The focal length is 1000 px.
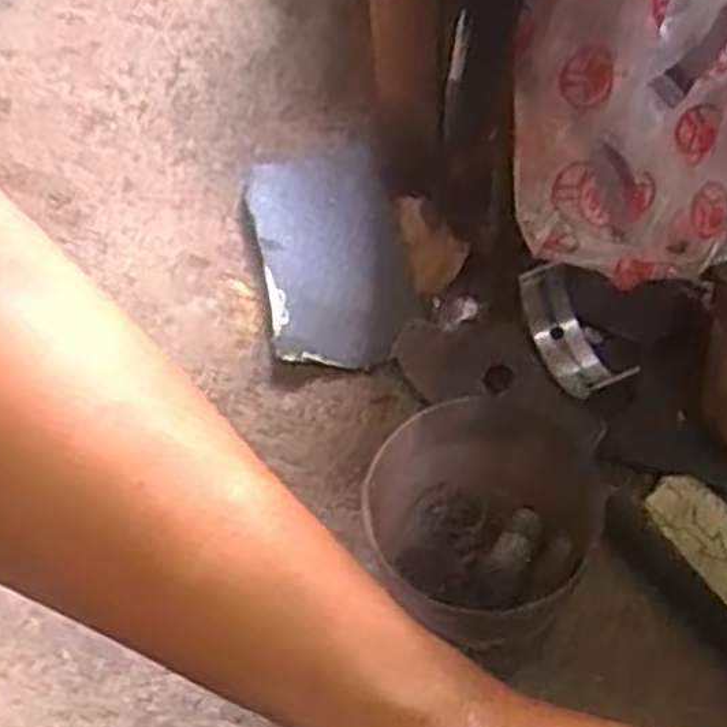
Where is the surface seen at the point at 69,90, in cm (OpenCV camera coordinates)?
(-16.8, -15.7, 61.9)

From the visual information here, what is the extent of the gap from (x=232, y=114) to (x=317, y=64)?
0.207 ft

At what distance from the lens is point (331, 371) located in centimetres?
48.8

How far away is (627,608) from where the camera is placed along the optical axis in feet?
1.325

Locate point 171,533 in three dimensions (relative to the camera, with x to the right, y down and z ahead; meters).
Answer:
(-0.050, 0.045, 0.270)

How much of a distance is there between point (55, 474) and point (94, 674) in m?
0.179

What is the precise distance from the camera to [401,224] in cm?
53.0

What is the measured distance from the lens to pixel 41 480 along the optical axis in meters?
0.269

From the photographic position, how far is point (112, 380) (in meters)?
0.279

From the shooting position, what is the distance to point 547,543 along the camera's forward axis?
0.348 m

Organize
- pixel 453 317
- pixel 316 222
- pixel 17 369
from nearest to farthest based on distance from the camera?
pixel 17 369 → pixel 453 317 → pixel 316 222

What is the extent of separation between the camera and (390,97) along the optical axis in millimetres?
543

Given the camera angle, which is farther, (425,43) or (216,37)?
(216,37)

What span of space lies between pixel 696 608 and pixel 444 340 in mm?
173

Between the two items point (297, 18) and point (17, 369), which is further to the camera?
point (297, 18)

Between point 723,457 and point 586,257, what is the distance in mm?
157

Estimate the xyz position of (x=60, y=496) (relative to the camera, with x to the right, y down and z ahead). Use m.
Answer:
(-0.077, 0.035, 0.270)

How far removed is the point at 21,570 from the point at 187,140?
0.351m

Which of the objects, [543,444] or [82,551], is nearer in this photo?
[82,551]

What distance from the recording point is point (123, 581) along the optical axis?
0.899 feet

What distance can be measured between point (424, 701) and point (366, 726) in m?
0.017

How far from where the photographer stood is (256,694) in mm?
277

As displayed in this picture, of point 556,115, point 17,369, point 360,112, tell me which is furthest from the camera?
point 360,112
